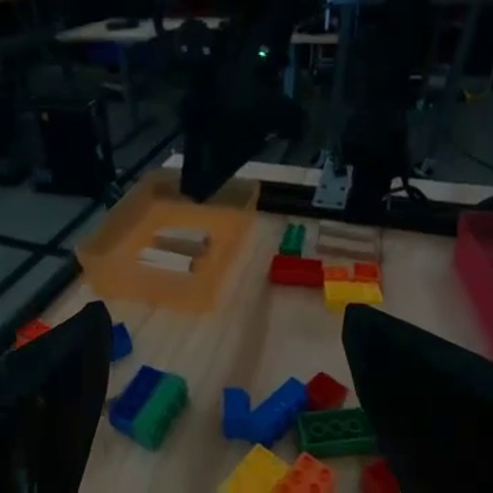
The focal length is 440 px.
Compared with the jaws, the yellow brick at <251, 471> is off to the right.
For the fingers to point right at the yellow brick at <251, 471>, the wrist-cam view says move down.
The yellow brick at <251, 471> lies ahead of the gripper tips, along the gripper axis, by 178 millimeters.
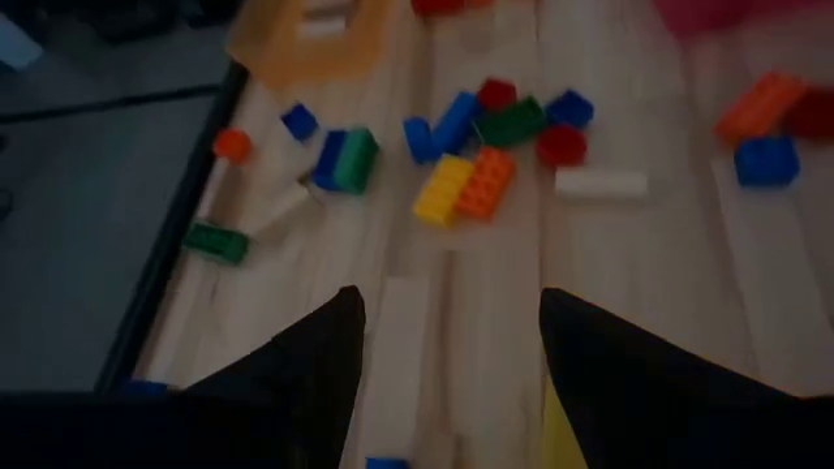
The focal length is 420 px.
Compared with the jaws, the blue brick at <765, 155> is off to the right.
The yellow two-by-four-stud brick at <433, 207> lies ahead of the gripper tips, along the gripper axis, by 270 millimeters.
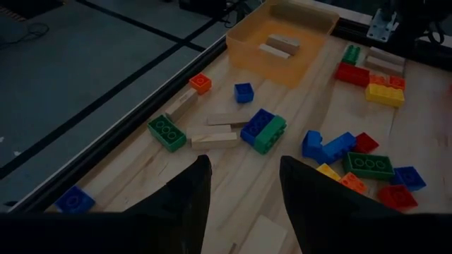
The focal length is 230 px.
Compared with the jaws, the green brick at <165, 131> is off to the left.
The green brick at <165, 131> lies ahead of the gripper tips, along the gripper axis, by 260 millimeters.
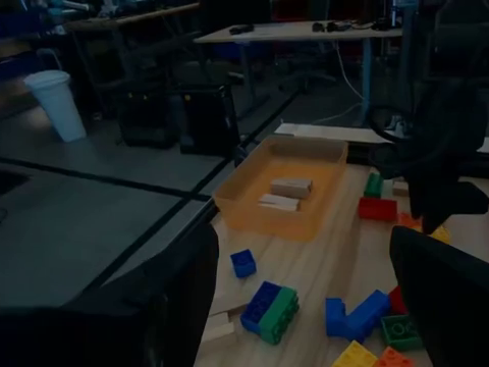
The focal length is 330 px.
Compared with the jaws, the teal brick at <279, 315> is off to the left.
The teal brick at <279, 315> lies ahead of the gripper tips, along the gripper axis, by 222 millimeters.
